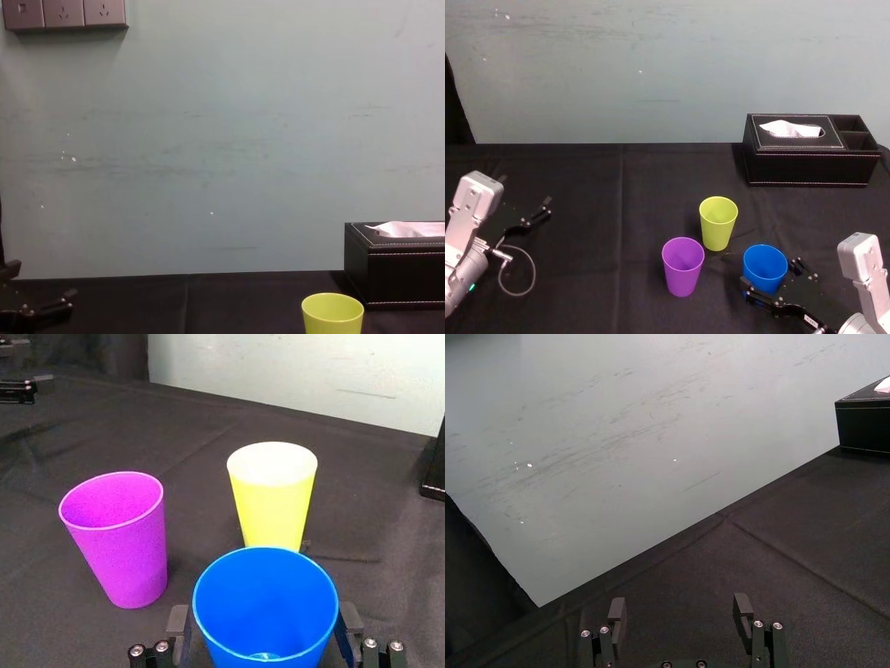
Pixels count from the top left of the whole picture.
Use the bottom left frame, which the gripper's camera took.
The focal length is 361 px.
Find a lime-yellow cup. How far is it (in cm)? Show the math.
Location: (272, 496)
Opposite edges: (231, 490), (310, 499)
Size in pixels = sqrt((310 - 231)**2 + (499 - 490)**2) = 80 px
Physical size ~ 5.6 cm
Depth = focal length * physical size / size in pixels = 361 * 5.6 / 80 = 25.3 cm
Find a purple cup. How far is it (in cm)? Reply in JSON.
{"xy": [119, 535], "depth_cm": 20.5}
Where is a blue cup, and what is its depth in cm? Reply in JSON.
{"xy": [265, 587], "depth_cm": 18.4}
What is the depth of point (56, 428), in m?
0.53
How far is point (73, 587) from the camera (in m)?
0.27
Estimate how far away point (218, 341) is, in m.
0.89
